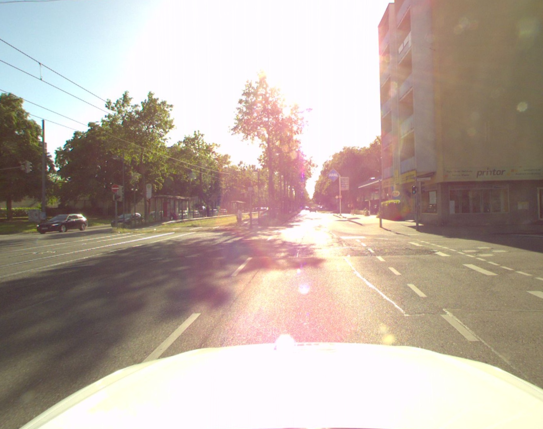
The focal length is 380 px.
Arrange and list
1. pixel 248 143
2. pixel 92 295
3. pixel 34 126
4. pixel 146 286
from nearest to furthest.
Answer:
pixel 92 295, pixel 146 286, pixel 248 143, pixel 34 126

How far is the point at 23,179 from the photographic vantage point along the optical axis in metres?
52.0

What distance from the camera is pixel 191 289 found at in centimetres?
694

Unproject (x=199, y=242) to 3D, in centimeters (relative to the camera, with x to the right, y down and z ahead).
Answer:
(-298, 114, 1619)

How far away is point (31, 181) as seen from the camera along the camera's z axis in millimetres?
52644

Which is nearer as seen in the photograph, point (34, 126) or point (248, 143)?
point (248, 143)

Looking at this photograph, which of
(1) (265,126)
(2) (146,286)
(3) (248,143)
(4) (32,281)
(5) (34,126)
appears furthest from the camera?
(5) (34,126)

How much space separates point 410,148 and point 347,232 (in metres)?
12.4

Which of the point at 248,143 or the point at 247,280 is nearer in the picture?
the point at 247,280

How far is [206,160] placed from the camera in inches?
2041

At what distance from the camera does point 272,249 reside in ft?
42.5

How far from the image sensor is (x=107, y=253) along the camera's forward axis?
12798 mm

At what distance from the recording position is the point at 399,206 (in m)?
35.4

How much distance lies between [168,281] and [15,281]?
10.9 feet

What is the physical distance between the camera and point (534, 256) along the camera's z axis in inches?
387

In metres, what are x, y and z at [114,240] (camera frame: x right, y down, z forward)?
(-7.25, 1.19, 18.27)

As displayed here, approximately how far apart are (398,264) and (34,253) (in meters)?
12.0

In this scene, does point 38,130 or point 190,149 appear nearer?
point 190,149

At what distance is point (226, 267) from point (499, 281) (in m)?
5.95

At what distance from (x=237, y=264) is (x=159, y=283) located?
2.48 meters

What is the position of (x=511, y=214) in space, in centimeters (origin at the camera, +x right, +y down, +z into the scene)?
(1711, 2, 2541)

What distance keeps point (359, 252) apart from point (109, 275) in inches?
274

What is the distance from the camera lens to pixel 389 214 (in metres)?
35.6
